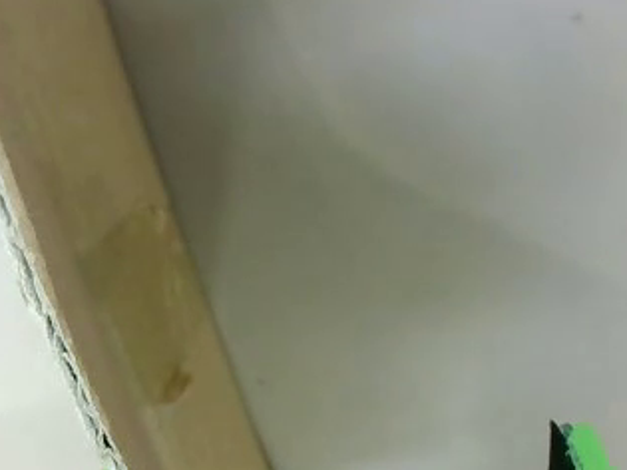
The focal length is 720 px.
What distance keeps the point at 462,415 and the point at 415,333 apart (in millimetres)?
43

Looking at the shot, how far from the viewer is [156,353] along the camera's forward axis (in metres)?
0.22

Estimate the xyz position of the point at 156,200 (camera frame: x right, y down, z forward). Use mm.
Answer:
(-59, -13, 268)

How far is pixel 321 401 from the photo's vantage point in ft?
0.98

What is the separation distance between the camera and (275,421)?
11.97 inches

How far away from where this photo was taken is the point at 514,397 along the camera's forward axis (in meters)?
0.29

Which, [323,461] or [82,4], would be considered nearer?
[82,4]

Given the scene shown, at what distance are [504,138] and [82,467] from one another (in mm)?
236

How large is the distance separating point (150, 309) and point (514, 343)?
0.486ft

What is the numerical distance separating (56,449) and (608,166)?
271 millimetres

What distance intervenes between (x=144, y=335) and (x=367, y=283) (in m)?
0.10

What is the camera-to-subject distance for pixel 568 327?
28.3cm

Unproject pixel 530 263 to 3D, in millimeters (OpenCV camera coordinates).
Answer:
(86, 11, 278)

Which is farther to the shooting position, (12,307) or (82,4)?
(12,307)

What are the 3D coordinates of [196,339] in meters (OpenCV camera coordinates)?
(-0.044, 0.039, 0.266)

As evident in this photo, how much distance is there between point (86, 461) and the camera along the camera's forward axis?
0.31 meters

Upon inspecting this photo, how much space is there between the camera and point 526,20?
25.7cm

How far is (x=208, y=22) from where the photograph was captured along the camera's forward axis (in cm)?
26.8

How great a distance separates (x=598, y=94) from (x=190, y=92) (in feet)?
0.52

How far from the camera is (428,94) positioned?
26.7cm
